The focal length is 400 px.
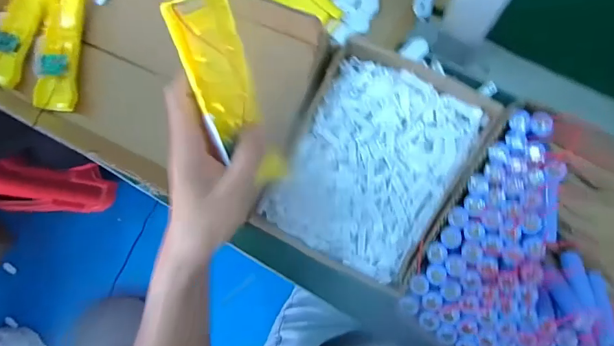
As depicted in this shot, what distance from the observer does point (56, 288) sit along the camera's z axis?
1.389 meters

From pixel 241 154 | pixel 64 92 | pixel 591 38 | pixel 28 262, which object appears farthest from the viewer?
pixel 28 262

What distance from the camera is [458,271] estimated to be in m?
0.365

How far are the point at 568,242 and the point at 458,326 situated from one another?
0.154 meters

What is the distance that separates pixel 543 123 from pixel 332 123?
19.4 centimetres

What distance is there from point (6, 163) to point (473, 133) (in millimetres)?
1021

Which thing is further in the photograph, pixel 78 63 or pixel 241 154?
pixel 78 63

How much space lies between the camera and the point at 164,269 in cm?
31.2

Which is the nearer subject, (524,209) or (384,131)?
(524,209)

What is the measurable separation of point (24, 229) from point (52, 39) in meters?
1.008

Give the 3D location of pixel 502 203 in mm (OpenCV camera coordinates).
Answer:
(177, 28, 364)

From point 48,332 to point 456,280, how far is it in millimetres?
1537

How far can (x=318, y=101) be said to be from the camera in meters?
0.410

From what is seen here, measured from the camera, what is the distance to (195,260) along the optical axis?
0.301 metres

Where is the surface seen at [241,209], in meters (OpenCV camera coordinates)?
(-0.049, 0.028, 0.303)

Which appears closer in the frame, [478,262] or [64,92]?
[478,262]

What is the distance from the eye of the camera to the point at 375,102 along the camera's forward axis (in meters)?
0.413

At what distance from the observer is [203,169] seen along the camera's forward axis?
290 millimetres

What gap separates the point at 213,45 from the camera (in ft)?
0.889

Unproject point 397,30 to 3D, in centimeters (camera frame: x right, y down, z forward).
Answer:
(10.1, -16.0, 45.2)

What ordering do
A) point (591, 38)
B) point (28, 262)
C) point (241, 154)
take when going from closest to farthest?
point (241, 154) < point (591, 38) < point (28, 262)

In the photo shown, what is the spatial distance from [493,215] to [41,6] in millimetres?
579

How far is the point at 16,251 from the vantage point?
1281mm
